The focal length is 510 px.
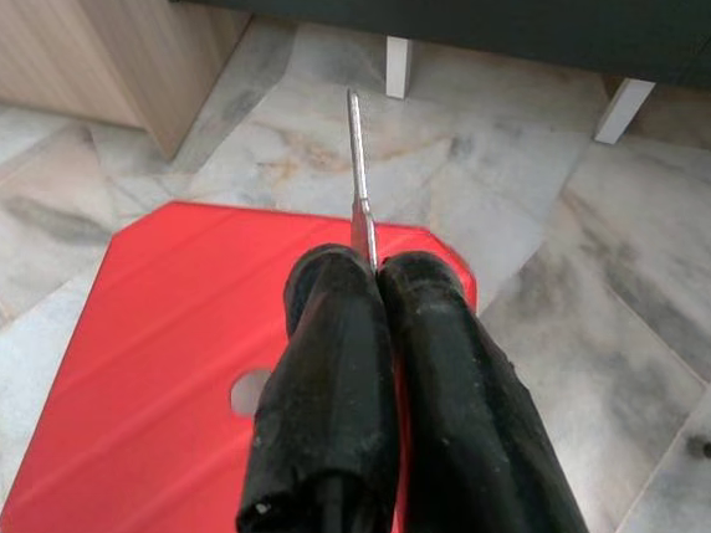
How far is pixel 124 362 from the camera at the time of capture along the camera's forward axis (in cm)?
30.4

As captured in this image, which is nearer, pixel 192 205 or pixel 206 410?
pixel 206 410

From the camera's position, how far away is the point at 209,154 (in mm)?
927

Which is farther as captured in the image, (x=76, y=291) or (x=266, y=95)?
(x=266, y=95)

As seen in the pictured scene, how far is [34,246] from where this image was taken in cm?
85.8

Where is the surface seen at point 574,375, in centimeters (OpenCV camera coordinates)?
(31.6, 15.8, 72.4)

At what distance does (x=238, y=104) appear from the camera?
38.47 inches

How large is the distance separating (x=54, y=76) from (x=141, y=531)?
784 millimetres

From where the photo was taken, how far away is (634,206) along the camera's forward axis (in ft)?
2.77

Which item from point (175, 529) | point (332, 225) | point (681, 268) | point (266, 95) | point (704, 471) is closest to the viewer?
point (175, 529)

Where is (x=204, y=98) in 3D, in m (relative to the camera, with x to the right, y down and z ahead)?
(-0.295, -0.326, 0.971)

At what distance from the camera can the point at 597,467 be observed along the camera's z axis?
0.67m

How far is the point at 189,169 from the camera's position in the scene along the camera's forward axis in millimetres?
915

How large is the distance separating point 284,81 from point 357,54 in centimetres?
16.1

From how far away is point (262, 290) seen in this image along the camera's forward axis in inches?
12.74

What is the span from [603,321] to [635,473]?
0.21 m

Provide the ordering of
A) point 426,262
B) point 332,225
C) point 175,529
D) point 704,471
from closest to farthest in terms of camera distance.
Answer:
point 426,262 < point 175,529 < point 332,225 < point 704,471

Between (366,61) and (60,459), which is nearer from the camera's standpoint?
(60,459)

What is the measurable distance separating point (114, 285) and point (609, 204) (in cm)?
79.4

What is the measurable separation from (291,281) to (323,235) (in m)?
0.25

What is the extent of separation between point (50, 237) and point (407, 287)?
0.96 meters

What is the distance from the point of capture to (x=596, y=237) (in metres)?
0.82

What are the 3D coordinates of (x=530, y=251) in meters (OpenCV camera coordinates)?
(0.282, -0.024, 0.814)
